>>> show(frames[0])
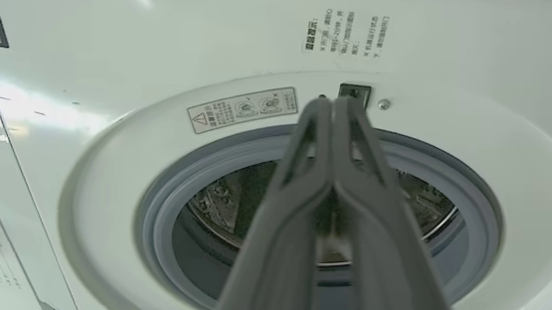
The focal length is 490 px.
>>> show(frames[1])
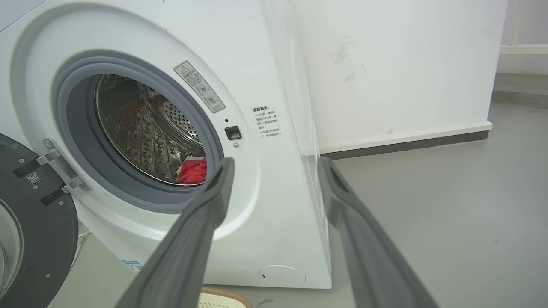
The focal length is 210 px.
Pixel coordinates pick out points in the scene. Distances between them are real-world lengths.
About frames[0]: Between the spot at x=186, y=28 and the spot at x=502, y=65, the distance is 7.7 inches.
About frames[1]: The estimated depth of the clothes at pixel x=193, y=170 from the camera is 21.7 inches.
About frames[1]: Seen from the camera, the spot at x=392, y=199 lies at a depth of 28.9 inches.
